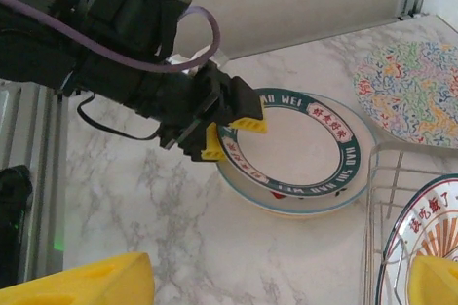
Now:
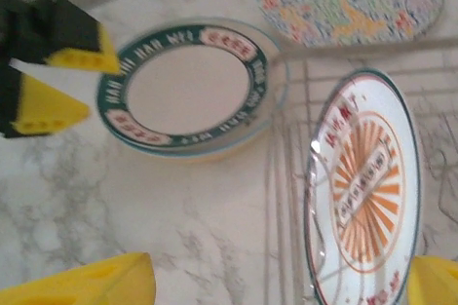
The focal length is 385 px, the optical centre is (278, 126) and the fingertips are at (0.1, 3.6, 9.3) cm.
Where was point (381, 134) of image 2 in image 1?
out of view
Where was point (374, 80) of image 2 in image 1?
out of view
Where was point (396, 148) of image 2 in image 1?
out of view
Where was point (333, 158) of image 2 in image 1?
[415, 242]
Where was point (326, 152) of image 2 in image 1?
[408, 235]
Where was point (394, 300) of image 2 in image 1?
out of view
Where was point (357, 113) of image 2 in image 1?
[446, 208]
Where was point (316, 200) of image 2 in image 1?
[391, 276]
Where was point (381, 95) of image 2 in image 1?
out of view
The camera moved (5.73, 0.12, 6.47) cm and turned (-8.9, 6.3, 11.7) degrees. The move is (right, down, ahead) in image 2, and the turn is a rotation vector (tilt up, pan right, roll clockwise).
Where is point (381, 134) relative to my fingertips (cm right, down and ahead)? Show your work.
Same point in image 1: out of view, so can't triangulate
Estimated depth: about 25.7 cm
Right of the camera = (x - centre x) * depth / focal length = (381 - 278) * 25.7 / 385 = 6.9 cm
Down from the camera = (y - centre y) * depth / focal length = (134 - 126) * 25.7 / 385 = 0.5 cm
Offset = (right, down, depth) - fingertips = (6.9, 0.5, 25.7) - (0.1, 3.6, 9.3) = (6.8, -3.1, 16.4) cm
Is that point where the fingertips would close? no
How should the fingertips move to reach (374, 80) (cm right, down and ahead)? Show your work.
Same point in image 1: out of view, so can't triangulate
Estimated depth: about 25.7 cm
Right of the camera = (x - centre x) * depth / focal length = (374 - 278) * 25.7 / 385 = 6.4 cm
Down from the camera = (y - centre y) * depth / focal length = (80 - 126) * 25.7 / 385 = -3.1 cm
Offset = (right, down, depth) - fingertips = (6.4, -3.1, 25.7) - (0.1, 3.6, 9.3) = (6.3, -6.7, 16.4) cm
Is that point where the fingertips would close? no
